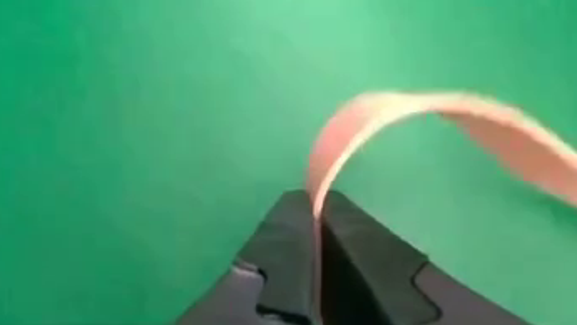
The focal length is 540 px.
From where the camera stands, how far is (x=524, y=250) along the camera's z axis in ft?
0.484

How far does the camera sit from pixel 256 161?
15.0cm

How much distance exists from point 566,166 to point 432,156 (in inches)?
1.38

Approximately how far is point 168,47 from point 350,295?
0.336 ft

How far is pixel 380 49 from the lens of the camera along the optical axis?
0.155 meters

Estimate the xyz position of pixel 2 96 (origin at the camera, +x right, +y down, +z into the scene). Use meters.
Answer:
(-0.083, -0.019, 0.152)

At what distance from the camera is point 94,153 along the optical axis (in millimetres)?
150

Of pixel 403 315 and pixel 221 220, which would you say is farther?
pixel 221 220

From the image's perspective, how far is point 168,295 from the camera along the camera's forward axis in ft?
0.475

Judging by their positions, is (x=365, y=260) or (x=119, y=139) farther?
(x=119, y=139)

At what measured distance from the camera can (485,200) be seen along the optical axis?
149mm

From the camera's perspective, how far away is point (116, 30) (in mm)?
155

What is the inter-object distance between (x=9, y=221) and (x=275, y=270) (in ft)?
0.349

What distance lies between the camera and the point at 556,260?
0.147m

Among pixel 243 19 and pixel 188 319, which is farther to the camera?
pixel 243 19

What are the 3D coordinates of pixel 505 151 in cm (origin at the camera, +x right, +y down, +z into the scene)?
(5.9, -0.3, 15.1)

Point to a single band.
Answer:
[522, 168]
